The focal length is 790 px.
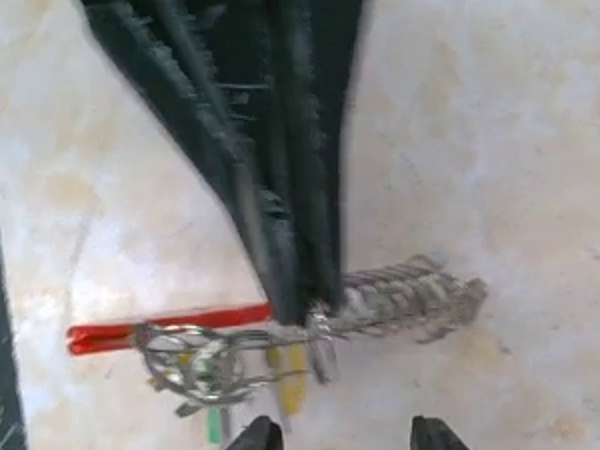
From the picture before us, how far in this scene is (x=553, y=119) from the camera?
0.315 metres

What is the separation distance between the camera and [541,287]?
0.306 m

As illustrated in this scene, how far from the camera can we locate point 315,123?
13.7 centimetres

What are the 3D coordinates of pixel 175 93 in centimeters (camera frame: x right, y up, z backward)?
(-2.5, 2.6, -16.7)

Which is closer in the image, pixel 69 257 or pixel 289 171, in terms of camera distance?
pixel 289 171

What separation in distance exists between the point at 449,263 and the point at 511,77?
0.259 ft

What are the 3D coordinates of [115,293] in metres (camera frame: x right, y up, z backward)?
(-0.070, -0.026, -0.304)

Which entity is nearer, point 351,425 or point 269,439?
point 269,439

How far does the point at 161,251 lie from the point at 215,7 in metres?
0.193

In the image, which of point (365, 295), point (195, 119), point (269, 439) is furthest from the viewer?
point (365, 295)

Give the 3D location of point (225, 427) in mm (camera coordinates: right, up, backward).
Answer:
(-29, -78, -298)

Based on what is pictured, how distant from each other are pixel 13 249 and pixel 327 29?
21.3 cm

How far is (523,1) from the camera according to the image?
1.052ft

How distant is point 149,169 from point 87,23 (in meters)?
0.142

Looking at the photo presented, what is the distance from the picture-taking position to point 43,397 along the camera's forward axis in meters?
0.299

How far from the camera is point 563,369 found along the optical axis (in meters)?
0.302

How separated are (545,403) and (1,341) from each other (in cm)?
21.7

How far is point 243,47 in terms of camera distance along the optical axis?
12.7 cm

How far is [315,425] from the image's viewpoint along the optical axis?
29.8 cm

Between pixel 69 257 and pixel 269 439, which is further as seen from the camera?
pixel 69 257

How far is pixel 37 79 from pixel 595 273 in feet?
0.753

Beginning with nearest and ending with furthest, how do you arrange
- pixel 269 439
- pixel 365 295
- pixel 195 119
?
1. pixel 269 439
2. pixel 195 119
3. pixel 365 295

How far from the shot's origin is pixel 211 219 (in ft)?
1.011
